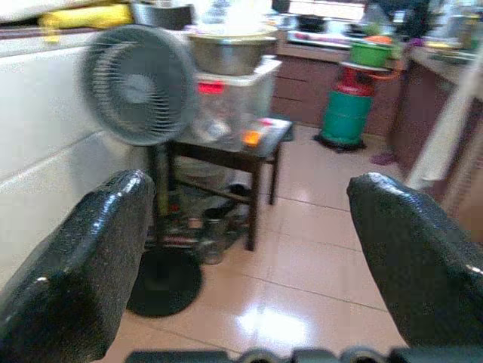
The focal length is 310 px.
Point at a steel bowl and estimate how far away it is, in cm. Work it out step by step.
Position in the image: (227, 56)
Edges: (231, 75), (232, 37)
Size in the image = √((232 − 231)² + (75 − 37)²) = 38 px
True size ≈ 10.8 cm
Distance from the camera = focal length × true size / size in the image = 310 × 10.8 / 38 = 88.1 cm
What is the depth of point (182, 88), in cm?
64.0
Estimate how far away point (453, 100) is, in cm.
118.1
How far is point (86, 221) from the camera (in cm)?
6.6
